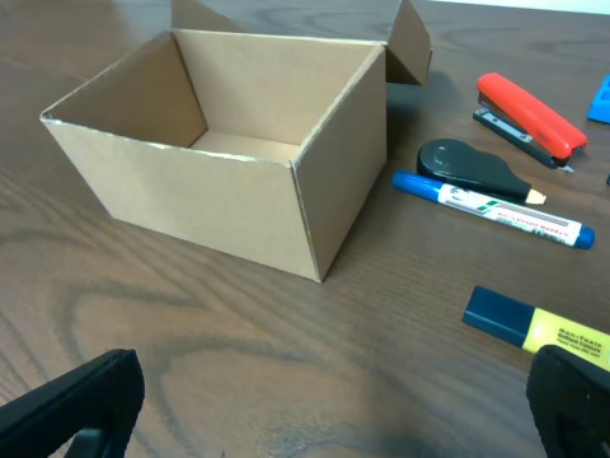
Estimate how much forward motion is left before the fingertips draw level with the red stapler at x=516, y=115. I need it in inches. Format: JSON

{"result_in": 10.3}

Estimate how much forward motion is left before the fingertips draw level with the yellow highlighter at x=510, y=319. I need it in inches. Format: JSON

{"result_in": 4.3}

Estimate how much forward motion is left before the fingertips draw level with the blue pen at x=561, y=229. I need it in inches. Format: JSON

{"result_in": 6.6}

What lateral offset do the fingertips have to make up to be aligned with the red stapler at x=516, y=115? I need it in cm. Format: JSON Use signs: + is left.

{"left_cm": -14.6}

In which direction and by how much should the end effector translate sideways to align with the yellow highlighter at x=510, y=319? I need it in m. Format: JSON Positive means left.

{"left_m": -0.096}

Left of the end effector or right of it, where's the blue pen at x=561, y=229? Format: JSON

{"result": "right"}

